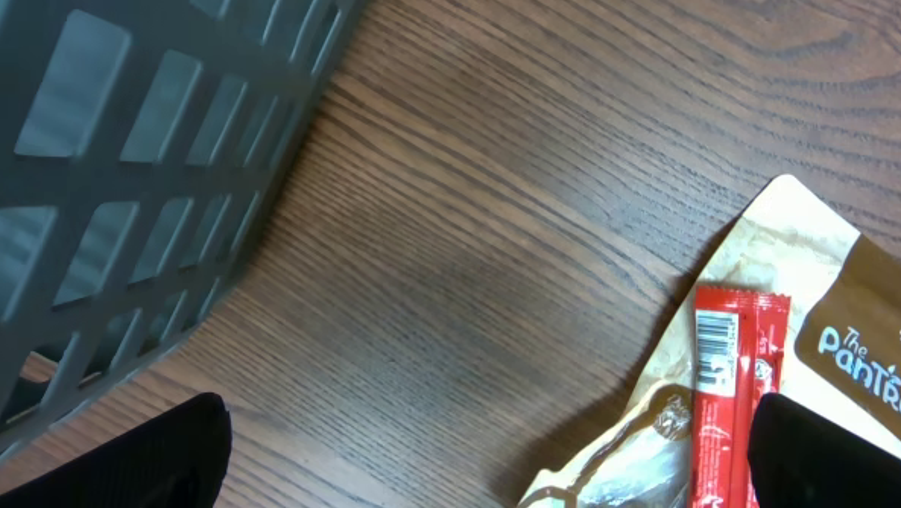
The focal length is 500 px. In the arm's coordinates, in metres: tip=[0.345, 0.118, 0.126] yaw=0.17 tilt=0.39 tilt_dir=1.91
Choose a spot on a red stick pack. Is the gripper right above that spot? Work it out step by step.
Red stick pack: pixel (742, 315)
Going straight down, the gripper lands at: (500, 301)
Error right in the picture: about 0.097 m
Error up in the picture: about 0.002 m
Picture right, in the arm's axes = (cos(yaw), sin(yaw)) = (cos(0.17), sin(0.17)) = (0.986, 0.169)
Picture up, in the arm's axes = (-sin(yaw), cos(yaw)) = (-0.169, 0.986)
Move = error right * picture right + error up * picture up = 0.097 * (0.986, 0.169) + 0.002 * (-0.169, 0.986) = (0.095, 0.018) m
New position = tip + move = (0.345, 0.118) + (0.095, 0.018) = (0.440, 0.136) m
Length of the move = sqrt(0.095^2 + 0.018^2) = 0.097 m
Lined up (within 0.02 m)? 0.097 >= 0.02, so no
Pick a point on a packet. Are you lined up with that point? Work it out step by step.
Packet: pixel (872, 370)
Going straight down, the gripper lands at: (500, 301)
Error right in the picture: about 0.151 m
Error up in the picture: about -0.020 m
Picture right, in the arm's axes = (cos(yaw), sin(yaw)) = (cos(0.17), sin(0.17)) = (0.986, 0.169)
Picture up, in the arm's axes = (-sin(yaw), cos(yaw)) = (-0.169, 0.986)
Move = error right * picture right + error up * picture up = 0.151 * (0.986, 0.169) + (-0.020) * (-0.169, 0.986) = (0.152, 0.006) m
New position = tip + move = (0.345, 0.118) + (0.152, 0.006) = (0.497, 0.124) m
Length of the move = sqrt(0.152^2 + 0.006^2) = 0.152 m
Lined up (within 0.02 m)? 0.152 >= 0.02, so no
